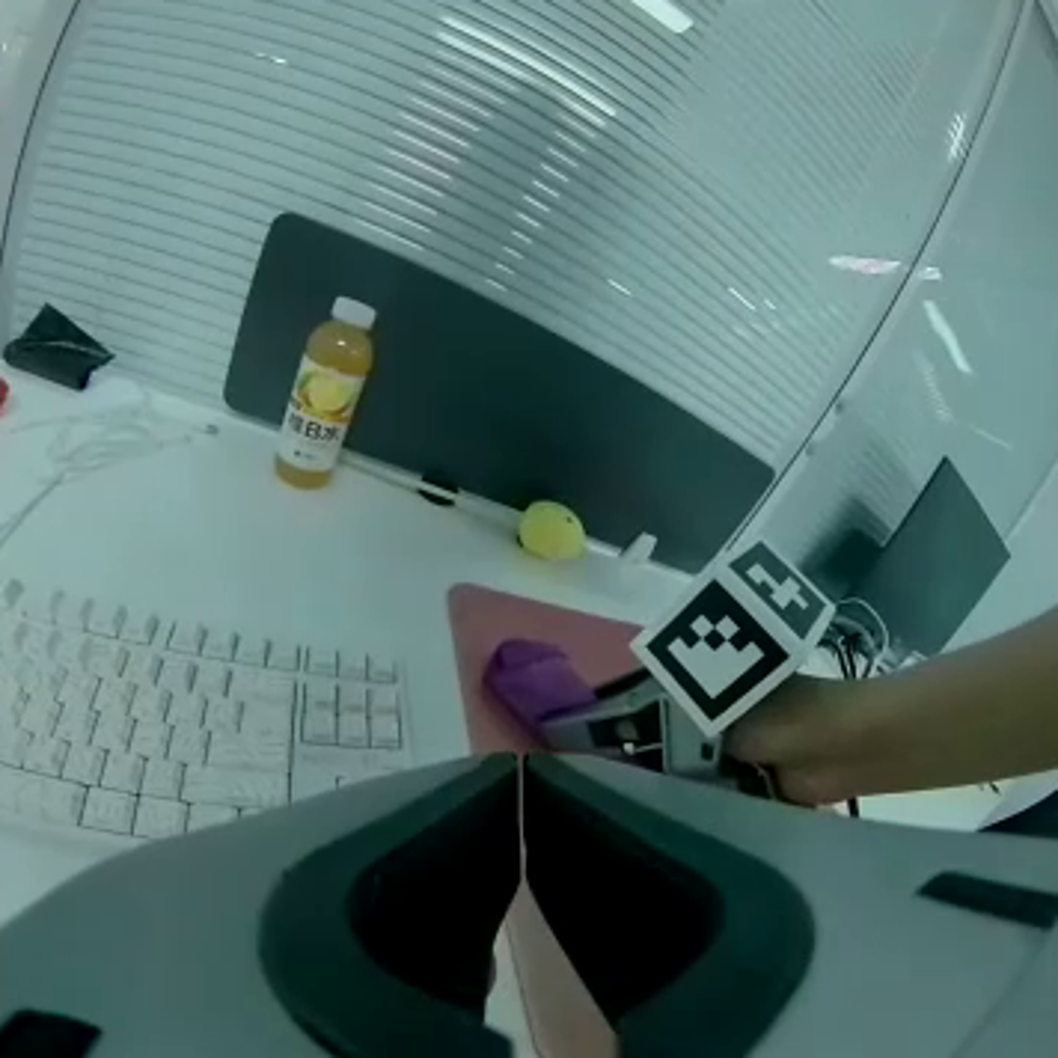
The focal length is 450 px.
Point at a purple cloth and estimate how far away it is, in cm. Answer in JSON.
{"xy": [533, 679], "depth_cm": 32.2}
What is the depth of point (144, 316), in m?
0.40
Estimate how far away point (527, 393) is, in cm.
54.0
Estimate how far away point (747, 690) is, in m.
0.19
